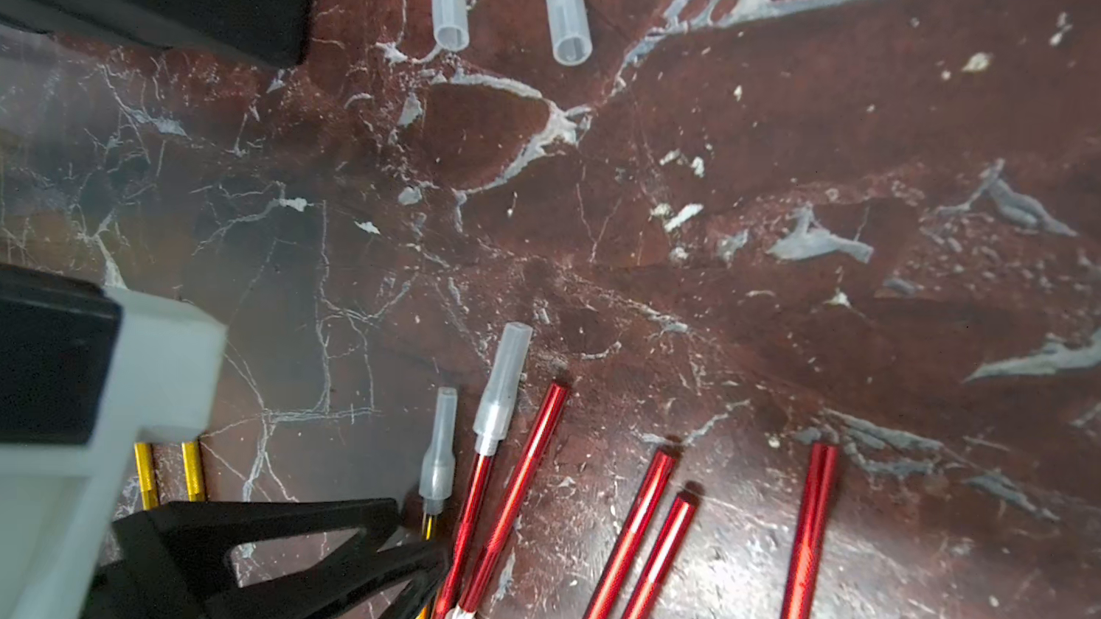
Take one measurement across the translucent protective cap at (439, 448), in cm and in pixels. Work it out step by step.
True size ~ 4.9 cm
Endpoints: (432, 513), (447, 387)
Apparent size = sqrt((447 - 432)**2 + (513 - 387)**2) = 127 px
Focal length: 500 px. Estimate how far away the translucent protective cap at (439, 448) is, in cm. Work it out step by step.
Depth = focal length * true size / apparent size = 500 * 4.9 / 127 = 19.3 cm
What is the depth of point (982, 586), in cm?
12.6
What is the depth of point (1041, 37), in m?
0.115
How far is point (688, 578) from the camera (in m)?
0.161
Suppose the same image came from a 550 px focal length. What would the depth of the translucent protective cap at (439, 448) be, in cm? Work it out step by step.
Depth = focal length * true size / apparent size = 550 * 4.9 / 127 = 21.2 cm
